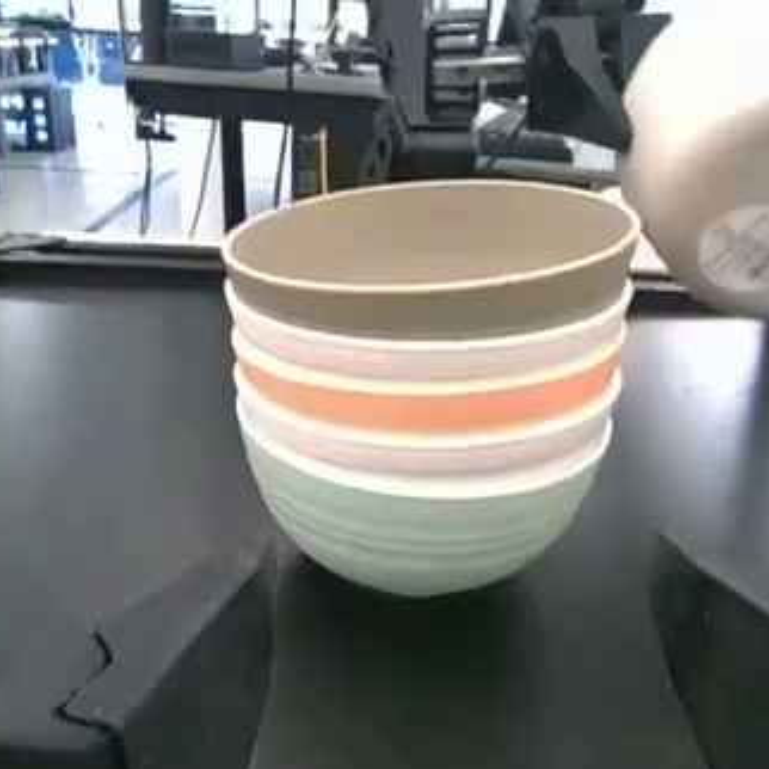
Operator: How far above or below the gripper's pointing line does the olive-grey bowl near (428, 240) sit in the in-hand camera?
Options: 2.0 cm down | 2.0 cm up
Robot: 2.0 cm up
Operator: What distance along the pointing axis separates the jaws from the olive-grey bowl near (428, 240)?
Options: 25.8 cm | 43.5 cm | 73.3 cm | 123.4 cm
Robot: 25.8 cm
